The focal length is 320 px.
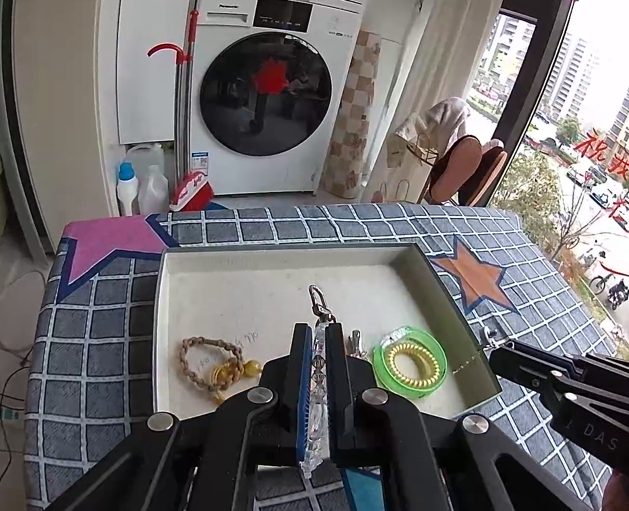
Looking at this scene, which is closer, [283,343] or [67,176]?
[283,343]

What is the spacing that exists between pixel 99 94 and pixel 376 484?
0.956 metres

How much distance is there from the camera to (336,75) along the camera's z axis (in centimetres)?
108.8

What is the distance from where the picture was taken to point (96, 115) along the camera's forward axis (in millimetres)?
643

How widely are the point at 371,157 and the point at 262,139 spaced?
54.6 centimetres

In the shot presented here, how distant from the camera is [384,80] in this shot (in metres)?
1.299

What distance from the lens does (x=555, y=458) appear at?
0.716ft

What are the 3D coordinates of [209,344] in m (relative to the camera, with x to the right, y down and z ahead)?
(-0.092, 0.079, 0.265)

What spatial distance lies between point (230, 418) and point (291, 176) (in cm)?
134.7

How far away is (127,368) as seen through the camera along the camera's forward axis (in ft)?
0.756

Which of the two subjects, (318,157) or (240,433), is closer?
(240,433)

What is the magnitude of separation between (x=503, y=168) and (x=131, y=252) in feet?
4.142

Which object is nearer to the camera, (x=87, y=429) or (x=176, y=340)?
(x=87, y=429)

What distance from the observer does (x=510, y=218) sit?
23.23 inches

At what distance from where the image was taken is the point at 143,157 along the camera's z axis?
1.046 m

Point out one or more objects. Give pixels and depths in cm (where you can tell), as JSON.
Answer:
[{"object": "green bangle", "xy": [412, 363]}, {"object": "shallow white tray", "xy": [274, 268], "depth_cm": 34.3}, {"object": "washing machine", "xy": [264, 103], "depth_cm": 107.0}, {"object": "clear crystal bead chain", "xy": [319, 388]}]

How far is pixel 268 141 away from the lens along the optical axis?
1191 millimetres

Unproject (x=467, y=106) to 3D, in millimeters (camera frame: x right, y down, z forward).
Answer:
(502, -488, 889)
